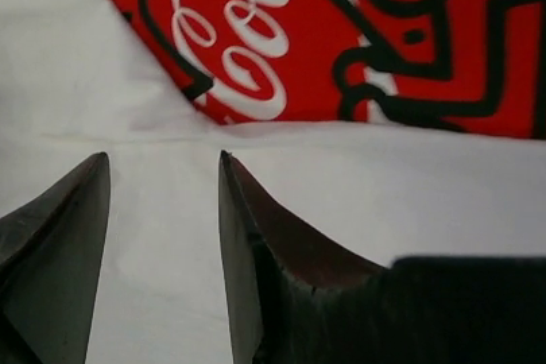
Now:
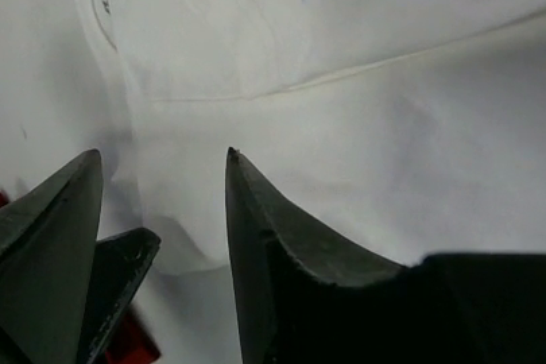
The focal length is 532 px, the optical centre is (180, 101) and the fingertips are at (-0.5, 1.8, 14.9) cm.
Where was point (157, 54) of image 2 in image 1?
out of view
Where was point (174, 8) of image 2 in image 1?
[5, 65]
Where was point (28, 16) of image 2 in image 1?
out of view
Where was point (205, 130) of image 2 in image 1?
[1, 145]
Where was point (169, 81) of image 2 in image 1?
out of view
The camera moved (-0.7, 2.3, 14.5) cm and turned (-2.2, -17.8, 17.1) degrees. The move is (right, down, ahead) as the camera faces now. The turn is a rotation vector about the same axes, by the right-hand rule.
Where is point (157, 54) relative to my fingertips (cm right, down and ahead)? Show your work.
Same point in image 1: out of view, so can't triangulate
Estimated depth ≈ 27.0 cm
Right of the camera = (x - centre x) * depth / focal length = (157 - 180) * 27.0 / 532 = -1.2 cm
Down from the camera = (y - centre y) * depth / focal length = (54 - 101) * 27.0 / 532 = -2.4 cm
Offset = (right, down, depth) - fingertips = (-1.2, -2.4, 27.0) - (-0.5, 1.8, 14.9) = (-0.7, -4.2, 12.1) cm
Would the fingertips close on that exact spot? no
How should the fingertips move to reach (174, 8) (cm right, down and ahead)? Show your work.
Same point in image 1: (5, 65)
Lens distortion: small
Without the rotation = (5, 65) rotated by (2.2, 17.8, -17.1) degrees = (168, 74)
Shift in y = 74 - 8 = 66 px
Pixels from centre = 74 - 101 = -27 px
Depth = (focal length * move down - pixels from centre * move ahead) / shift = (532 * 2.3 - (-27) * 14.5) / 66 = (1223.6 - (-391.5)) / 66 = 1615.1 / 66 = 24.5 cm
Right of the camera = (x - centre x) * depth / focal length = (174 - 180) * 24.5 / 532 = -0.3 cm
Down from the camera = (y - centre y) * depth / focal length = (8 - 101) * 24.5 / 532 = -4.3 cm
Offset = (right, down, depth) - fingertips = (-0.3, -4.3, 24.5) - (-0.5, 1.8, 14.9) = (0.2, -6.1, 9.6) cm
Would the fingertips close on that exact spot? no
